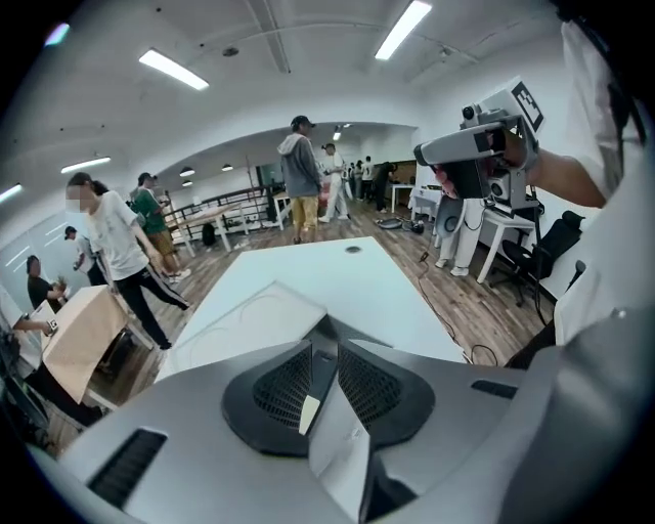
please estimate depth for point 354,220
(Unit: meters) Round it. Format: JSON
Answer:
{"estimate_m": 3.4}
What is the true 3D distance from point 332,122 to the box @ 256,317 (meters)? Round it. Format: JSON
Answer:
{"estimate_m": 3.7}
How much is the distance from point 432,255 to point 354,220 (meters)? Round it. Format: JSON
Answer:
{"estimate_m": 1.9}
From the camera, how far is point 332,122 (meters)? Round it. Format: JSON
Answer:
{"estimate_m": 2.4}
